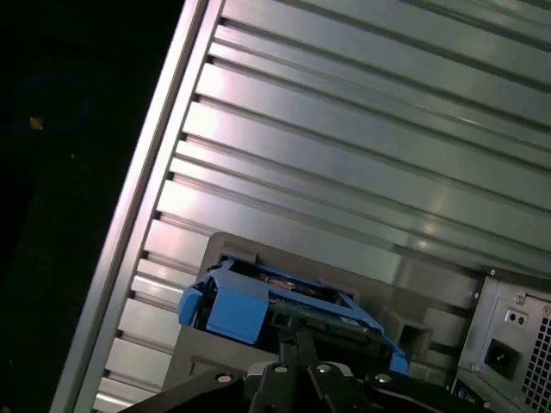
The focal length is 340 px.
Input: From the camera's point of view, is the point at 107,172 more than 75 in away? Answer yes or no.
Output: No
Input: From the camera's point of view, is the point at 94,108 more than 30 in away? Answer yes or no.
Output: Yes
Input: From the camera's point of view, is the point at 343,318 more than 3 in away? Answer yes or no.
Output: Yes
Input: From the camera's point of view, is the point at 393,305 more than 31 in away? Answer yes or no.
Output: No
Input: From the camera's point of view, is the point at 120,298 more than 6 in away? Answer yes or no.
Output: Yes
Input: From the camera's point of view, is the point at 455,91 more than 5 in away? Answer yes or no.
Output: Yes
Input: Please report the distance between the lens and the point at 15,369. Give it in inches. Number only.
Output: 43.3
